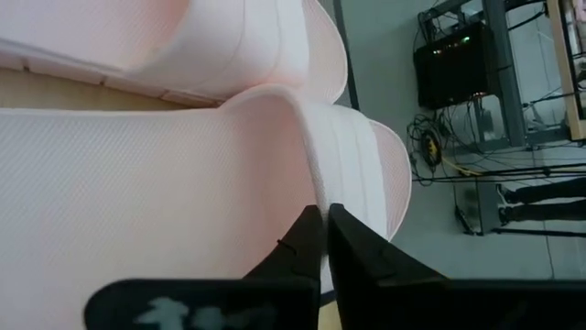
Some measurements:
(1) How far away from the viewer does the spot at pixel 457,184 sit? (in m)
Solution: The estimated depth of the spot at pixel 457,184 from the camera is 2.5m.
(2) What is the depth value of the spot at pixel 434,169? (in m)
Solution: Looking through the camera, the spot at pixel 434,169 is about 2.3m away.
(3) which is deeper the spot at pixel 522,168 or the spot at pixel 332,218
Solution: Comparing how far the spot at pixel 522,168 and the spot at pixel 332,218 are from the camera, the farther is the spot at pixel 522,168.
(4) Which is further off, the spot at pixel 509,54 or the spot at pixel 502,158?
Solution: Of the two, the spot at pixel 509,54 and the spot at pixel 502,158, the farther is the spot at pixel 502,158.
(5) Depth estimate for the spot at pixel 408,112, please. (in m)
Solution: The image puts the spot at pixel 408,112 at a depth of 2.2m.
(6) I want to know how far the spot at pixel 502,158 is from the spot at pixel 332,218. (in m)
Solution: Between the spot at pixel 502,158 and the spot at pixel 332,218, the distance is 2.8m.
